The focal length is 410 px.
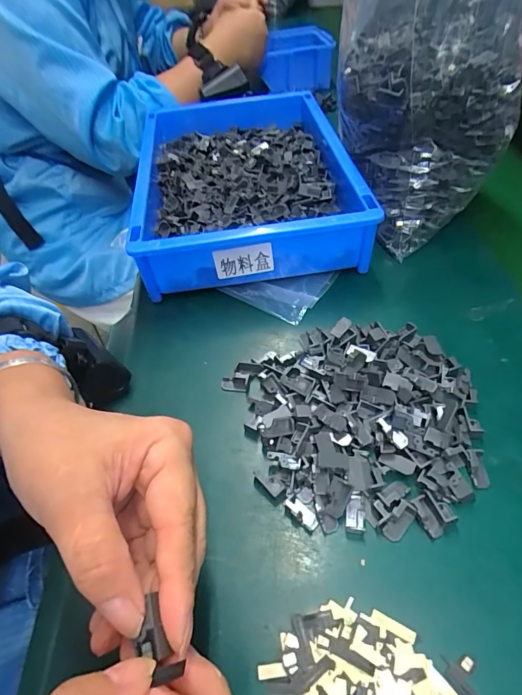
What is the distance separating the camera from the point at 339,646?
20.0 cm

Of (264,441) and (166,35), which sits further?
(166,35)

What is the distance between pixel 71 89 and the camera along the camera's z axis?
0.546 metres

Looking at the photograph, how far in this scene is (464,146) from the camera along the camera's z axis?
366 millimetres

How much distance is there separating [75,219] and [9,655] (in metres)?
0.670

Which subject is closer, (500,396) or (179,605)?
(179,605)

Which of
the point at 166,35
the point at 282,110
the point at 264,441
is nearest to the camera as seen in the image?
the point at 264,441

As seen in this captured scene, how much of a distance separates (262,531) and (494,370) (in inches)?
8.00

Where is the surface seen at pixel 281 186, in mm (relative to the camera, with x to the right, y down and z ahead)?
(20, -161, 411)

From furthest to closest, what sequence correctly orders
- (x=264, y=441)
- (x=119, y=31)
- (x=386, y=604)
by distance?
(x=119, y=31) → (x=264, y=441) → (x=386, y=604)

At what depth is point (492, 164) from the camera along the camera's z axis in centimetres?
38.7

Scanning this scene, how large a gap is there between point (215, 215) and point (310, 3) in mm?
1347

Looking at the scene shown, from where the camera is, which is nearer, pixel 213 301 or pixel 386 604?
pixel 386 604

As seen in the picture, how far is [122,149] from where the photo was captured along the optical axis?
1.943 feet

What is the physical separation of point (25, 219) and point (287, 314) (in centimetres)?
59.9

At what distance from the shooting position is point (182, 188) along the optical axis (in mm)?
443

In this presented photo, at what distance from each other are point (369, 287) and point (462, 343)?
3.91 inches

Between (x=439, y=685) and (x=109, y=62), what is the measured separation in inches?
31.42

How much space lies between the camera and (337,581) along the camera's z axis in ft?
0.727

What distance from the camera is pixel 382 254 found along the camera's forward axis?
0.405 m

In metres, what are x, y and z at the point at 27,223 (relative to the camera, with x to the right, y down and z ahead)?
(-0.412, -0.219, 0.726)

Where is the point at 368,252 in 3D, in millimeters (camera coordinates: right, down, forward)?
(95, -85, 365)

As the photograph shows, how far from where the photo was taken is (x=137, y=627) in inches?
5.79
